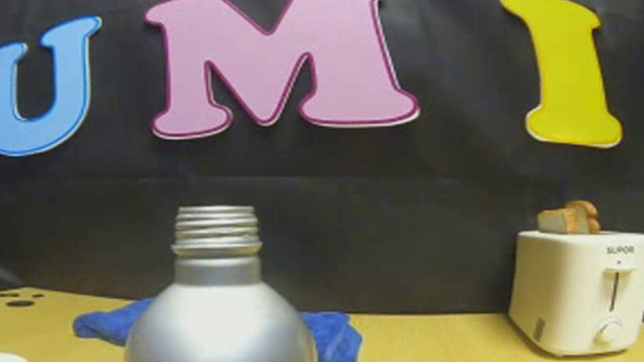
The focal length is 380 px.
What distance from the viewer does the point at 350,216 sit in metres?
0.528

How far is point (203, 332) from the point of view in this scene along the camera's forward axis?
0.097 meters

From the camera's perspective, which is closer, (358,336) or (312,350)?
(312,350)

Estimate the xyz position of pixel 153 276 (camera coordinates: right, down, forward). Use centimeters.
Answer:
(-26.6, 16.9, 54.4)

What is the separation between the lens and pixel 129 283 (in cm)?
54.5

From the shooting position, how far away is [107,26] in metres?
0.520

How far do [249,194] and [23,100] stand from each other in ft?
1.564

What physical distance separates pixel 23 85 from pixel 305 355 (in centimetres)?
72.9

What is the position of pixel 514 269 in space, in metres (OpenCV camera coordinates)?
(0.322, 0.134, 0.529)

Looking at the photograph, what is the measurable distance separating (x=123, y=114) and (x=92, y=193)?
0.515 ft

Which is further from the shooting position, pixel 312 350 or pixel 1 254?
pixel 1 254

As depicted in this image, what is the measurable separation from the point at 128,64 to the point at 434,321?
2.112 ft

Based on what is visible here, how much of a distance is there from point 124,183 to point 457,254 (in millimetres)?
523

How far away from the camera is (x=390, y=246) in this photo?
1.738 ft

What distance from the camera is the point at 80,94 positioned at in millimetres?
521

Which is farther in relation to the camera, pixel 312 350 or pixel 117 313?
pixel 117 313

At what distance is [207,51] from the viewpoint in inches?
20.34

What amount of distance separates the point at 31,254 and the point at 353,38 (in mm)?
695

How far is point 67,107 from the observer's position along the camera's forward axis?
20.49 inches

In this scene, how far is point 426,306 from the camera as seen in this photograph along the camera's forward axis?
533mm

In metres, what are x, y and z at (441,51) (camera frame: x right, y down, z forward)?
(0.197, -0.231, 0.520)
